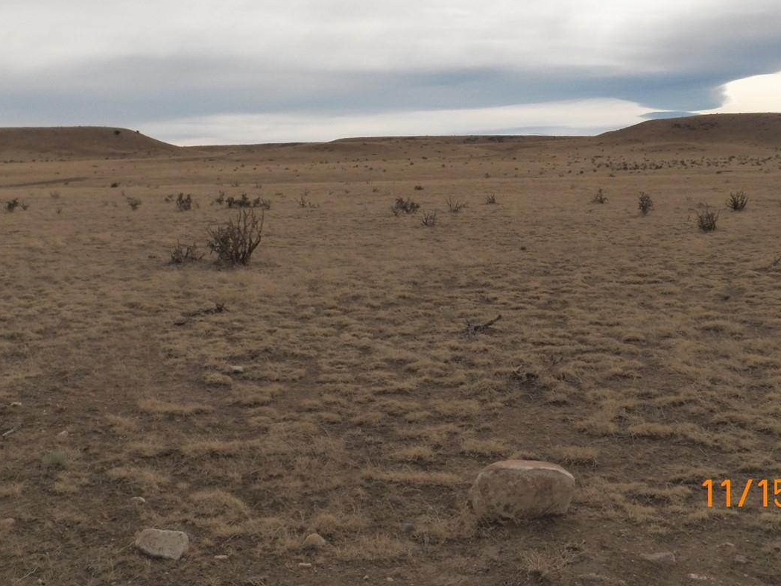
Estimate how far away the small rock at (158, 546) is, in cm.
388.0
